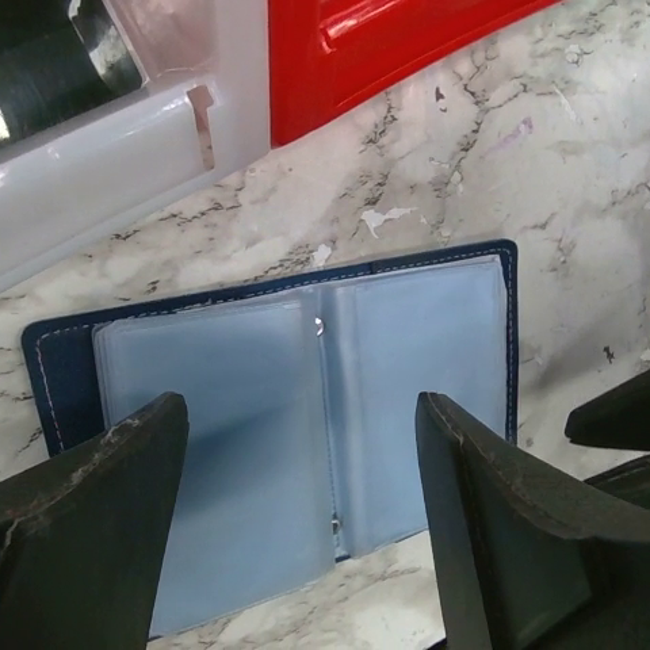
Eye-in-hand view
Gripper aimed at the wallet located at [299, 358], within 3 centimeters?
=> yep
How far must you still advance to be level with the wallet located at [299, 358]? I need it in centimeters. Digits only.
=> 2.6
